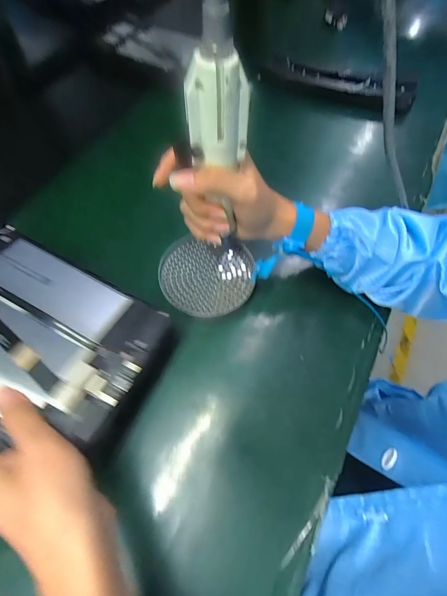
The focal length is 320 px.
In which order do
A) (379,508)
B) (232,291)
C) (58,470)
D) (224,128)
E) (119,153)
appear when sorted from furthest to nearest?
(119,153) → (232,291) → (379,508) → (224,128) → (58,470)

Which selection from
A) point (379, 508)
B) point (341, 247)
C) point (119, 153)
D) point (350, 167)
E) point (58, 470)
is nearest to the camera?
point (58, 470)

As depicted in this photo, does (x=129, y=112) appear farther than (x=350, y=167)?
Yes

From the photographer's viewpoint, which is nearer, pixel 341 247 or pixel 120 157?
pixel 341 247

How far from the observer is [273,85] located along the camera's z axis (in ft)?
1.910

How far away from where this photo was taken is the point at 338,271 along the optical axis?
34.3 cm

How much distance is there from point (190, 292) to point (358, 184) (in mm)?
469

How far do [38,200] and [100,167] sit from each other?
213 millimetres

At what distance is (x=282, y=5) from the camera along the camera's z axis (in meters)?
0.859

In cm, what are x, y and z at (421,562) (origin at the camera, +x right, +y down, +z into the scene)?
(12.1, 16.2, 19.3)

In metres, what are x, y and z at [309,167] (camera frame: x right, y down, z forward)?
(0.172, -0.261, 0.632)

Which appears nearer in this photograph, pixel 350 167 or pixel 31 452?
pixel 31 452

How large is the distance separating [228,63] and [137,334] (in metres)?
0.211

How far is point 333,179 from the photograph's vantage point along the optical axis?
25.30 inches

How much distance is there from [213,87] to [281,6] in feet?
3.125

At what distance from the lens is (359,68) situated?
28.73 inches

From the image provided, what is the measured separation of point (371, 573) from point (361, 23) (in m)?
0.963

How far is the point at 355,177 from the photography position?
2.066 ft

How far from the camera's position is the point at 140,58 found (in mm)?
595

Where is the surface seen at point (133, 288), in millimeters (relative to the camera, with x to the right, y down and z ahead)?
(-287, -30, 1005)

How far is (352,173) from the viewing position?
62.5 cm

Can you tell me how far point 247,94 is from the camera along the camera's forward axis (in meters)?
0.212

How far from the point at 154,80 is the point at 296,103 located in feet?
0.900
